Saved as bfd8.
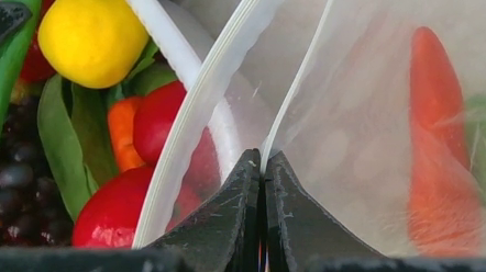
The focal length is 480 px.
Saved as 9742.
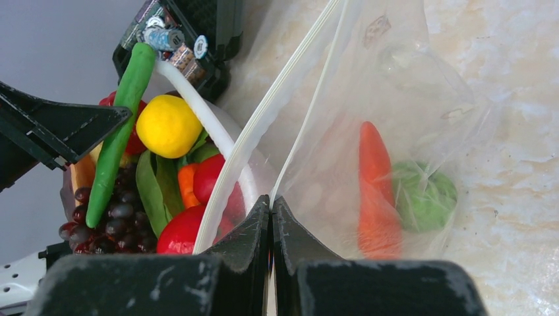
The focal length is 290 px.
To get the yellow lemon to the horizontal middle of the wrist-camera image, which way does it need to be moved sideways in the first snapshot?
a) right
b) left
a

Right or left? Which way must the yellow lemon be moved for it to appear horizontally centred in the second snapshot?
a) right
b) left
a

